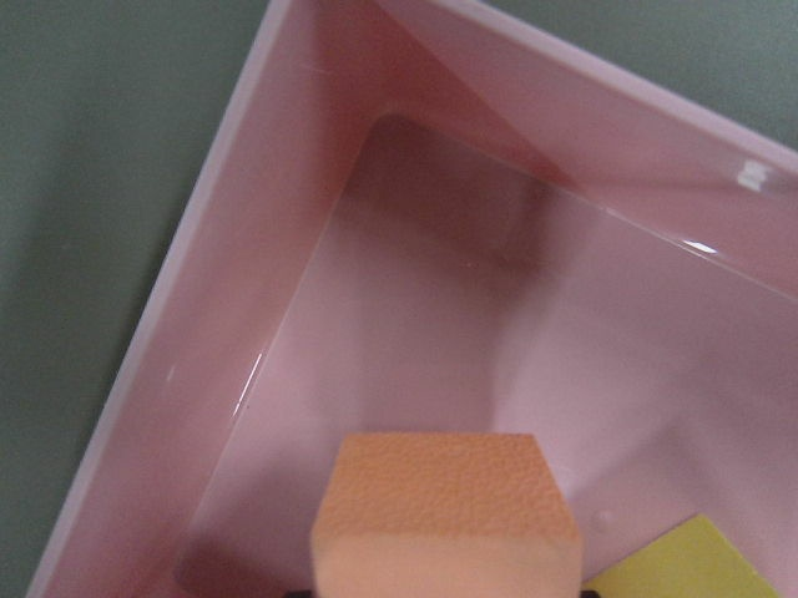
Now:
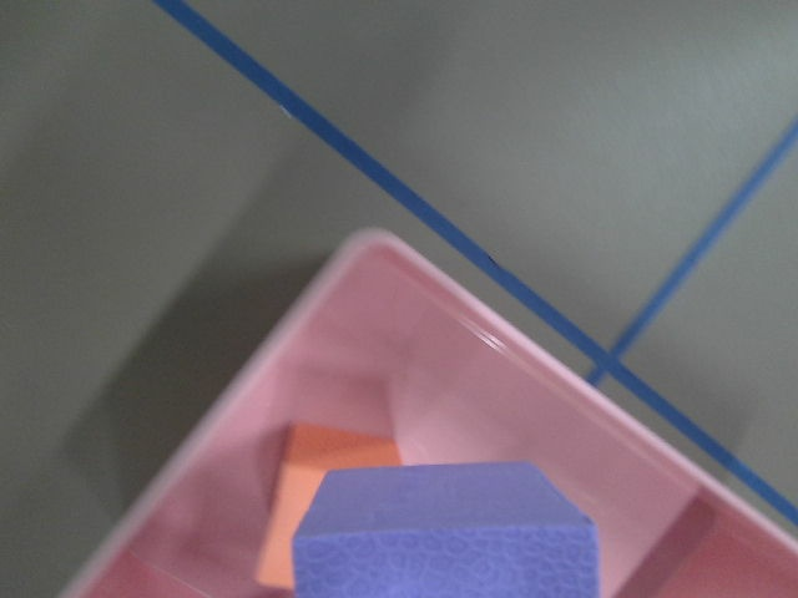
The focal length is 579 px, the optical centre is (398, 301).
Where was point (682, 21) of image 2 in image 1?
out of view
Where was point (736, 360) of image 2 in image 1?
out of view
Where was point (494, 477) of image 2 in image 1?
moved
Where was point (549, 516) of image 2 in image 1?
moved
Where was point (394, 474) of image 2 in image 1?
moved
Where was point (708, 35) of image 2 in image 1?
out of view
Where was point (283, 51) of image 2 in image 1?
out of view
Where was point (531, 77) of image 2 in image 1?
out of view
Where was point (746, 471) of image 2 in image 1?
out of view
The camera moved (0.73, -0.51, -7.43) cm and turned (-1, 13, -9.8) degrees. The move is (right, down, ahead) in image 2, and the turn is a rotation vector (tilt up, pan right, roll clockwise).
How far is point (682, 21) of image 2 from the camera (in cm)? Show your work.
Same point in image 1: out of view, so can't triangulate
Depth by eye ~ 31.3 cm
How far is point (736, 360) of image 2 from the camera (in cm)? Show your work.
Same point in image 1: out of view, so can't triangulate
Depth by eye ~ 34.1 cm
